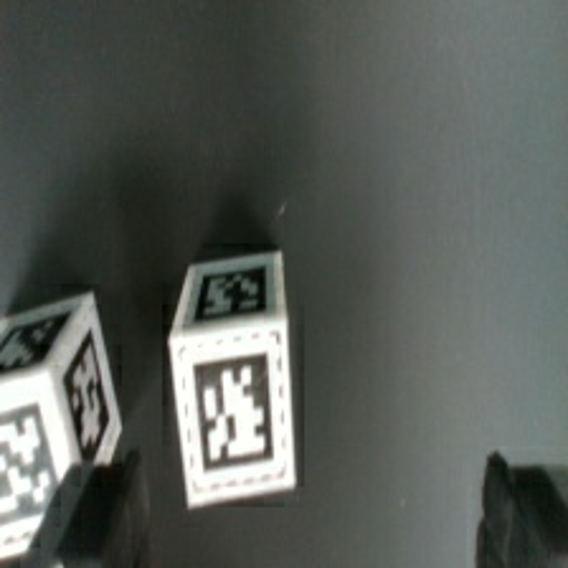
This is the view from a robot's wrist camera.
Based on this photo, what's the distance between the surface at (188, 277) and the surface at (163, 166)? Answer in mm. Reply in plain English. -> The surface at (188, 277) and the surface at (163, 166) are 21 millimetres apart.
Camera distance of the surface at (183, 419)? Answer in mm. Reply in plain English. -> The range from the camera to the surface at (183, 419) is 109 millimetres.
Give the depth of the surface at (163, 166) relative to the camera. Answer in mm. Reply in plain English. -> The distance between the lens and the surface at (163, 166) is 125 millimetres.
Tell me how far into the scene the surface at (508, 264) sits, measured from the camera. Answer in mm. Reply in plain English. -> From the lens, the surface at (508, 264) is about 140 millimetres away.
